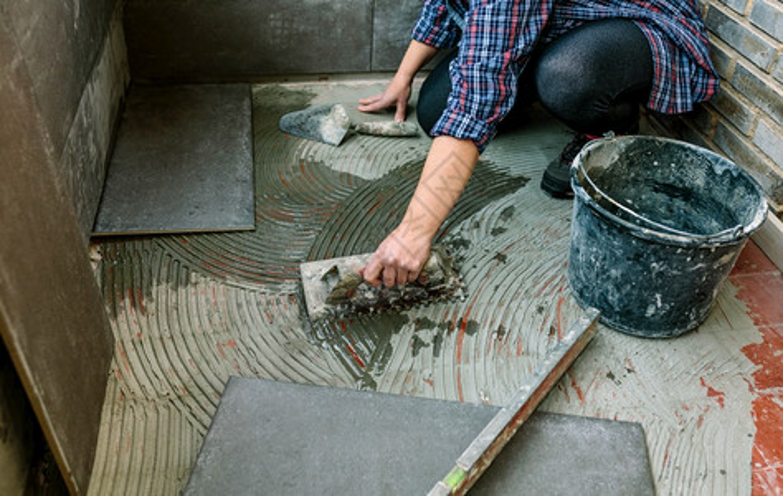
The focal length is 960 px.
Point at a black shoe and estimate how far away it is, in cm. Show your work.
Position in the image: (562, 169)
Opposite edges: (550, 195), (580, 134)
Size in the image = sqrt((580 - 550)^2 + (195 - 134)^2) = 68 px
Physical size: about 13.6 cm
Distance = focal length * physical size / size in the image = 960 * 13.6 / 68 = 192.0 cm
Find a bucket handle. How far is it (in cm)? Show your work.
Position in the image: (656, 224)
Opposite edges: (577, 167), (737, 237)
Size in the image = sqrt((737 - 577)^2 + (237 - 167)^2) = 175 px
Physical size: about 26.6 cm
Distance = focal length * physical size / size in the image = 960 * 26.6 / 175 = 145.9 cm
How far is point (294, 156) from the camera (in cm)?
203.9
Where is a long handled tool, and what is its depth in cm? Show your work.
Position in the image: (339, 124)
Opposite edges: (279, 121), (417, 129)
Size in the image = sqrt((417 - 279)^2 + (129 - 121)^2) = 138 px
Physical size: about 30.0 cm
Distance = focal length * physical size / size in the image = 960 * 30.0 / 138 = 208.7 cm
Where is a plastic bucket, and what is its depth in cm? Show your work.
Position in the image: (656, 230)
Opposite edges: (616, 329), (691, 144)
Size in the image = sqrt((691 - 616)^2 + (329 - 144)^2) = 200 px
Physical size: about 33.1 cm
Distance = focal length * physical size / size in the image = 960 * 33.1 / 200 = 158.9 cm
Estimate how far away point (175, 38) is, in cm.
220.4
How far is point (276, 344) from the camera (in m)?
1.596
